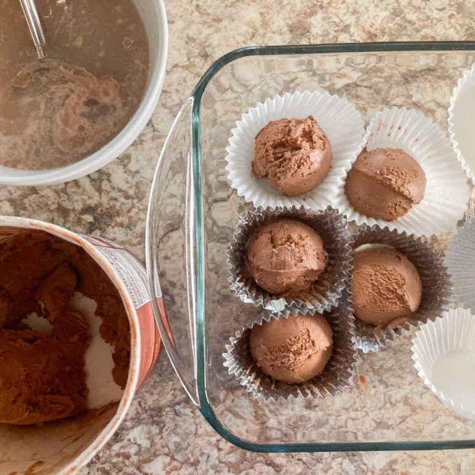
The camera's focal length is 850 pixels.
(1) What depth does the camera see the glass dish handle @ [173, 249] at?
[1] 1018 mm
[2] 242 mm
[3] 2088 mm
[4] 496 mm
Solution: 4
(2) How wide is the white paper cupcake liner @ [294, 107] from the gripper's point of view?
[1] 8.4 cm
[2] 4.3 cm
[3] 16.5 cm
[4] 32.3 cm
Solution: 1
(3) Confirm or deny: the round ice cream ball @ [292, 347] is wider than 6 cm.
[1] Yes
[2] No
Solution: 2
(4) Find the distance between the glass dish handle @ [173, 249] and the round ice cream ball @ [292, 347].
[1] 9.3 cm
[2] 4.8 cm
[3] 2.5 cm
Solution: 1
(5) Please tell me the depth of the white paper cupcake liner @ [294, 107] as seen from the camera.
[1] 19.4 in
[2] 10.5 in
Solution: 1
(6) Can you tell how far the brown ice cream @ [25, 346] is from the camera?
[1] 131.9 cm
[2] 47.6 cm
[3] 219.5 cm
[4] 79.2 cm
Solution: 2
